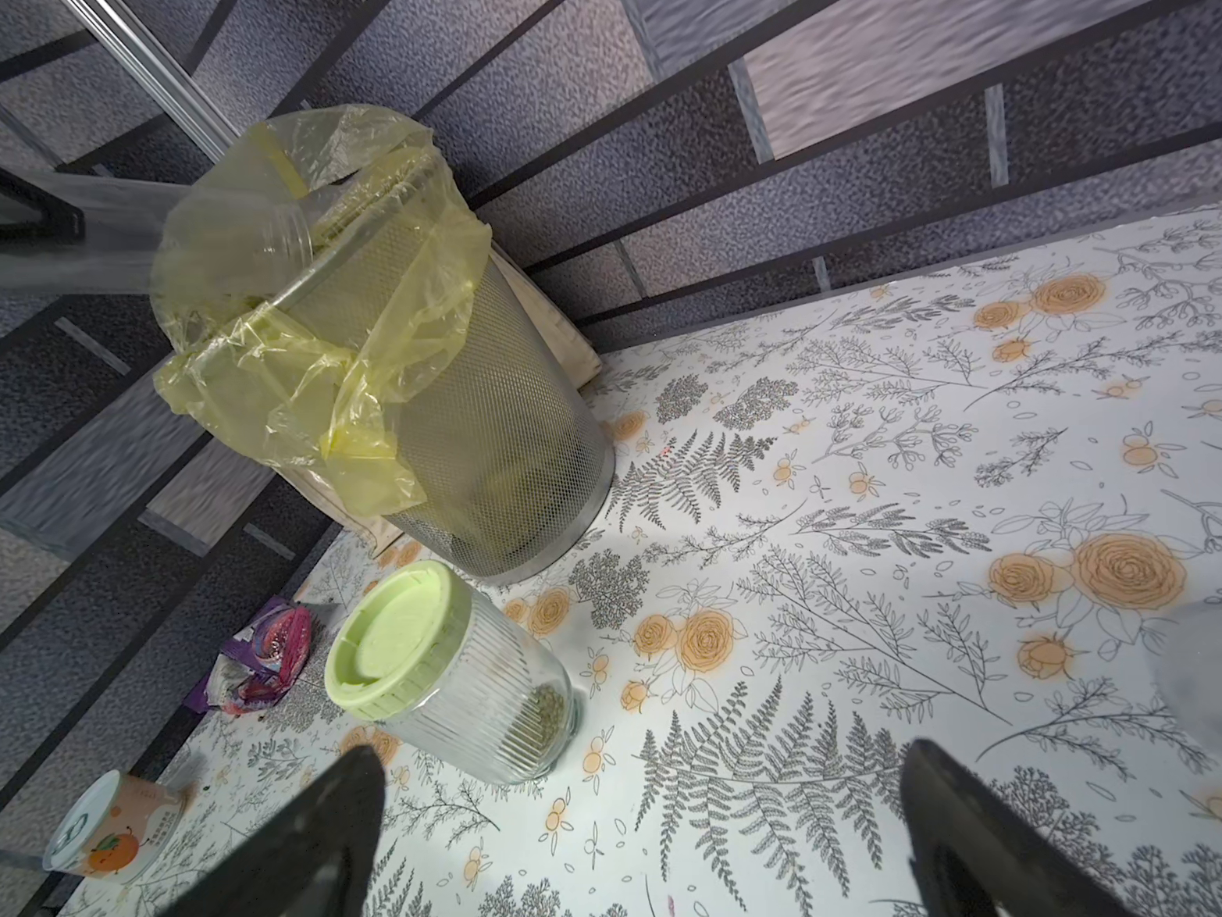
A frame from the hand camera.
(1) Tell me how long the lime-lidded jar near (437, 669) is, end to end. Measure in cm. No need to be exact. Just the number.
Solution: 15
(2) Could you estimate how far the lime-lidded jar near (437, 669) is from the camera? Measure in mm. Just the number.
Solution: 260
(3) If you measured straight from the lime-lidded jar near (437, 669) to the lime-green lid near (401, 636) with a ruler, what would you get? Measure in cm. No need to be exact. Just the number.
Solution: 3
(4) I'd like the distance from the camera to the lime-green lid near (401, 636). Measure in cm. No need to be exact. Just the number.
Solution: 28
